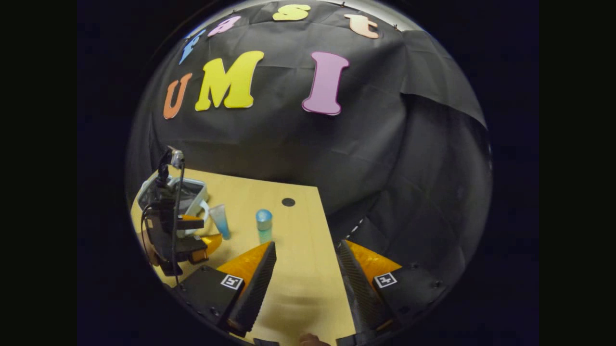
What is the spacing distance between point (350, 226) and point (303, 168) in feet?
1.92

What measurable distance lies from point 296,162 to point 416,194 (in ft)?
2.05

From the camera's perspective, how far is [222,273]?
0.208 feet

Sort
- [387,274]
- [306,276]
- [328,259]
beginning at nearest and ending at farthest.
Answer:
[387,274]
[306,276]
[328,259]

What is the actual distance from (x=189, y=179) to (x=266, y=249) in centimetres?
55.8

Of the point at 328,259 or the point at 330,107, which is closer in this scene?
the point at 328,259

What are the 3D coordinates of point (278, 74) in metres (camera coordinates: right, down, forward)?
(-0.124, -0.465, 0.470)

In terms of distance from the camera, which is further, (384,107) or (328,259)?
(384,107)

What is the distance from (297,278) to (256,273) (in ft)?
1.04

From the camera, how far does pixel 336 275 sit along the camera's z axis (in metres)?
0.32

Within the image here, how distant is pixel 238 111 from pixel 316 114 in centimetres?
33.2

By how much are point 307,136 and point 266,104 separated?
23.4 cm

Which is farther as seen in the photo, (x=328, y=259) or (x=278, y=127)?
(x=278, y=127)

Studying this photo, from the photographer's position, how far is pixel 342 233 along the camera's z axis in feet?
3.25

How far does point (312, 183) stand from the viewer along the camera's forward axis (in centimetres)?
74.8

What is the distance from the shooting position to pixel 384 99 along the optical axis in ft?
1.89

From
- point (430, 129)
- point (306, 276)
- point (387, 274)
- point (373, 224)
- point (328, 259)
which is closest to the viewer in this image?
point (387, 274)

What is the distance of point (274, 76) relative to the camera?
0.47 meters

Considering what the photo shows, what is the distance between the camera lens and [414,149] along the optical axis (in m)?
0.62

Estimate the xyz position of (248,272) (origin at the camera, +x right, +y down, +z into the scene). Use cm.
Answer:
(-4.2, 7.7, 7.8)

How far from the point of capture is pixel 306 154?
66.5 cm

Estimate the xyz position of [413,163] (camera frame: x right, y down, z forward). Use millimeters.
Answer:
(531, -73, 638)

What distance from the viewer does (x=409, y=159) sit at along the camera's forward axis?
65.5 cm
